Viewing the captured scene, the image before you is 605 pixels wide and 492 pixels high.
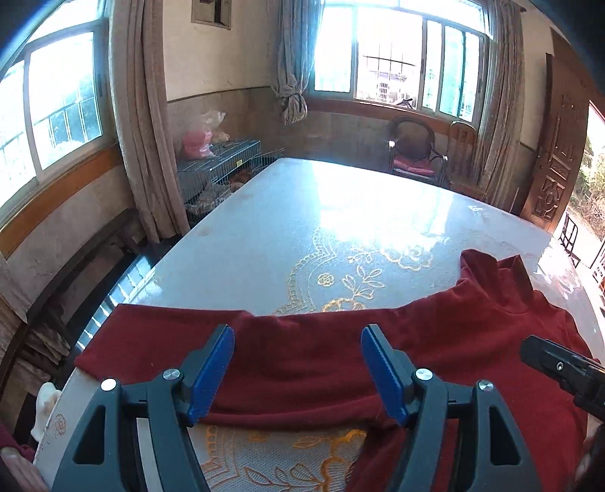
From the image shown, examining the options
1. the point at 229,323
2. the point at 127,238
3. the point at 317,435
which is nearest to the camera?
the point at 317,435

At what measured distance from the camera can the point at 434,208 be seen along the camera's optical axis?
17.75 inches

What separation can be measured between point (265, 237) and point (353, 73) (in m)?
2.663

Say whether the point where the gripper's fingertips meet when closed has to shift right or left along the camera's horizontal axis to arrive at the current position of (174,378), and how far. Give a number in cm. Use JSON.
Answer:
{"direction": "left", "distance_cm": 4.3}

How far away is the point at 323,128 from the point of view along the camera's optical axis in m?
2.253

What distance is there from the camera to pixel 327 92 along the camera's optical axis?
2.099 metres

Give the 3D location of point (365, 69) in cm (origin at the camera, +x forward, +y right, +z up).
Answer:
(183.7, 76.8, 217.2)

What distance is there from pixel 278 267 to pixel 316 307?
0.272ft

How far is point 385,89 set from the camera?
6.311 ft

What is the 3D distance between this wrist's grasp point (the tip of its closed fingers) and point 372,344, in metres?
0.047

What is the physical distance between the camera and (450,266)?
316 millimetres

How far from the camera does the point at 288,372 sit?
20.3cm

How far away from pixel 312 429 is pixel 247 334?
113 mm

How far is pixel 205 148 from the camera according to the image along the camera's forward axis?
61.58 inches

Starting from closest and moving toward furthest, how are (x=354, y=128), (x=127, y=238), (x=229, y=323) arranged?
(x=229, y=323), (x=127, y=238), (x=354, y=128)

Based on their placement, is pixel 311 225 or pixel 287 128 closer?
pixel 311 225

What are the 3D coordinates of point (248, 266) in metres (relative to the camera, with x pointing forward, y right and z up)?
(0.319, -0.067, -0.002)

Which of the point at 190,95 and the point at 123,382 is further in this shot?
the point at 190,95

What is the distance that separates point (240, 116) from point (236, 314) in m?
2.727

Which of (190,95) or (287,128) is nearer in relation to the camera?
(190,95)

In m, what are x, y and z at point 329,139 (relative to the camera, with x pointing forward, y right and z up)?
(2.319, 0.368, 1.399)

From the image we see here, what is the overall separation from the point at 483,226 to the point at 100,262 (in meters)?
1.904

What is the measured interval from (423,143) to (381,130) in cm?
47.1

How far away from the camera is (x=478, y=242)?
0.365m

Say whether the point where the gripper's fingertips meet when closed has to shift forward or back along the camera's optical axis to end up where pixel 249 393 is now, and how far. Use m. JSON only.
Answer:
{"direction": "forward", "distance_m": 0.057}

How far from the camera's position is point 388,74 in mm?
1792

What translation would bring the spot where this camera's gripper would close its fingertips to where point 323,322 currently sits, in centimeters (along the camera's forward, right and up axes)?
(10.9, 2.9, -2.5)
